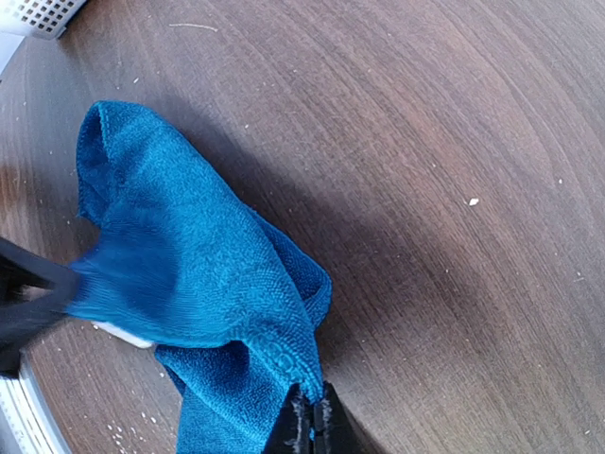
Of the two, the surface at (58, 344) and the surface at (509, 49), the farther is the surface at (58, 344).
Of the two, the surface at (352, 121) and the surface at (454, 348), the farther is the surface at (352, 121).
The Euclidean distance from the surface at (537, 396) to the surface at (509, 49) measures 19.6 centimetres.
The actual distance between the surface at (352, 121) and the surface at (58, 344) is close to 30.2 centimetres.
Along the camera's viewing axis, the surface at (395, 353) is 14.7 centimetres out.
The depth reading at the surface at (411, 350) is 14.5 centimetres.
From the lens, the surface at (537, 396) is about 12.3 centimetres away.
